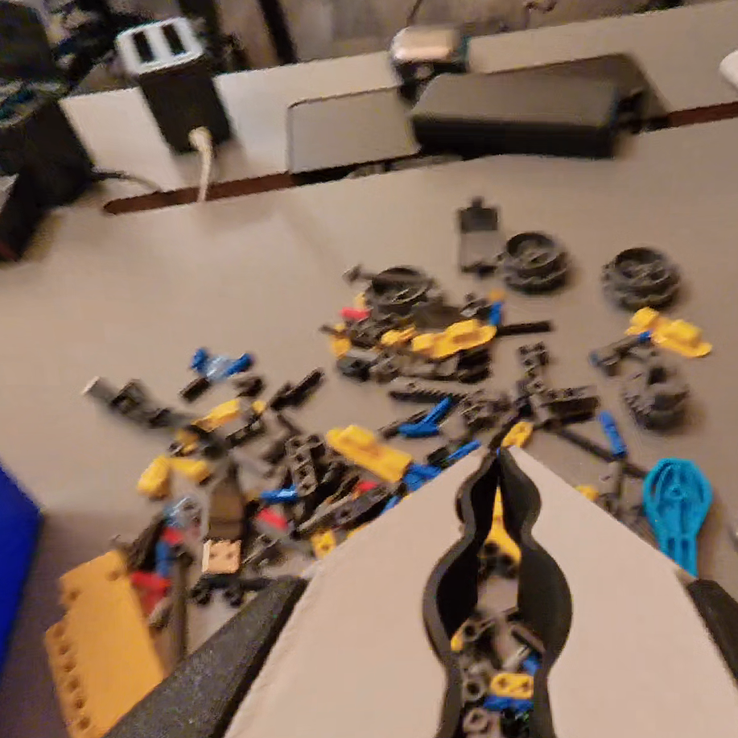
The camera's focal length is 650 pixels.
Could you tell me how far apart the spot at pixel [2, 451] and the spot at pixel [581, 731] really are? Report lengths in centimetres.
33.6
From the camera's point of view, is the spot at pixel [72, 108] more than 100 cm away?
no
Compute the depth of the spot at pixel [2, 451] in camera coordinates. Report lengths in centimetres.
34.2
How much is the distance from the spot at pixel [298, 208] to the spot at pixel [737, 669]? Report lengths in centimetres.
41.0
